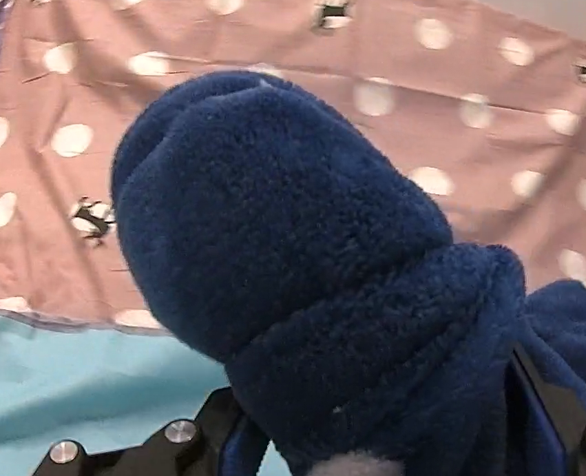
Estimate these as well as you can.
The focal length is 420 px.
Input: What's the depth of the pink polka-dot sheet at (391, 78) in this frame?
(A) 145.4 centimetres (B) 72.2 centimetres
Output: (B) 72.2 centimetres
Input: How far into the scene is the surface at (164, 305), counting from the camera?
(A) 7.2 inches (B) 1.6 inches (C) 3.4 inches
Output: (C) 3.4 inches
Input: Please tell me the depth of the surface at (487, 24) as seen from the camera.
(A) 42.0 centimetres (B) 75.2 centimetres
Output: (B) 75.2 centimetres
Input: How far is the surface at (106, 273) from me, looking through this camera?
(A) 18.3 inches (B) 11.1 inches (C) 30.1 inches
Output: (A) 18.3 inches
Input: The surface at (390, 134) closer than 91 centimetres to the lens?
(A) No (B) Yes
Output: (B) Yes
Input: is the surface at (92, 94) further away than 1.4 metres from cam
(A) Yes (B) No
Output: (B) No
